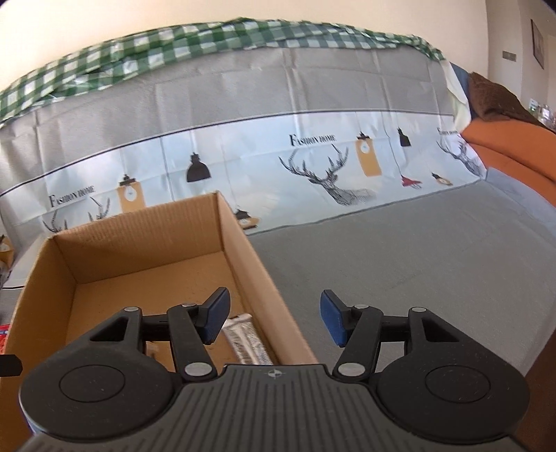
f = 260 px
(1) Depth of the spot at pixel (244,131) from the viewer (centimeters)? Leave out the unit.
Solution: 57.8
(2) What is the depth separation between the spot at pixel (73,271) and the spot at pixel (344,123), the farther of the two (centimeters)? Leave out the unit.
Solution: 32.4
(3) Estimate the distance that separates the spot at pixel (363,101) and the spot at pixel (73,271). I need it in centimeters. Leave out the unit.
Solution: 79.8
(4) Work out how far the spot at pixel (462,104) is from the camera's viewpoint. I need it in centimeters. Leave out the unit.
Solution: 78.2
